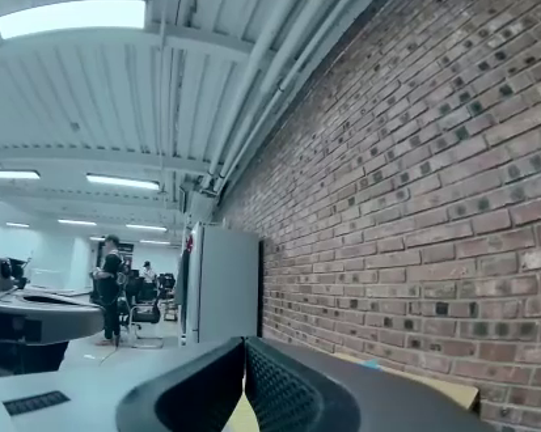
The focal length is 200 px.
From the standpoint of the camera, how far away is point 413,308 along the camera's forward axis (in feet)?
1.881

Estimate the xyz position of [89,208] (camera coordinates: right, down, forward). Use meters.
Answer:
(-3.741, -0.259, 3.169)

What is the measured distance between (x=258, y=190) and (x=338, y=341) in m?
1.565

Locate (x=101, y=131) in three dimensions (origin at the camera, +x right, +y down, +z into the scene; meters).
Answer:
(-2.240, -1.234, 2.061)

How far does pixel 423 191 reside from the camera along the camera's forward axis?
0.624 meters

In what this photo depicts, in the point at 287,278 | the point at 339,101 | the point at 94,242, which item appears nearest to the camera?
the point at 339,101

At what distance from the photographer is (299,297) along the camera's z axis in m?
1.174

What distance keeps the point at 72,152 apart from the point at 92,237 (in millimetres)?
2070

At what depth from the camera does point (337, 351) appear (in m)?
0.814

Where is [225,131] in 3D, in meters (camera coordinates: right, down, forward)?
(-0.430, -0.858, 1.903)

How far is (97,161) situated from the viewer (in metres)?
2.318

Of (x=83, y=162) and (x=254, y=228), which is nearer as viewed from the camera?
(x=254, y=228)

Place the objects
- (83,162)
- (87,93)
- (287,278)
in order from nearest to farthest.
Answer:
(287,278) < (87,93) < (83,162)

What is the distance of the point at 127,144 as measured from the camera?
2.410 m

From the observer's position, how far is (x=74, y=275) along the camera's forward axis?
301.9 cm

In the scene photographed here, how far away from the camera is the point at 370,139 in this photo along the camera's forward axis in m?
0.870

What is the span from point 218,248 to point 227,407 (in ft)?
4.972

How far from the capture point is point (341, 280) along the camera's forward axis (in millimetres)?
907

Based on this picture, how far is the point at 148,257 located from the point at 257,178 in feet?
9.262

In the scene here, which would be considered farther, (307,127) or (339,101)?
(307,127)

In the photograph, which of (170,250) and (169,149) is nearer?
(169,149)

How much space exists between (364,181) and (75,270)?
537.7 cm

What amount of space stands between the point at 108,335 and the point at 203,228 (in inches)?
96.17
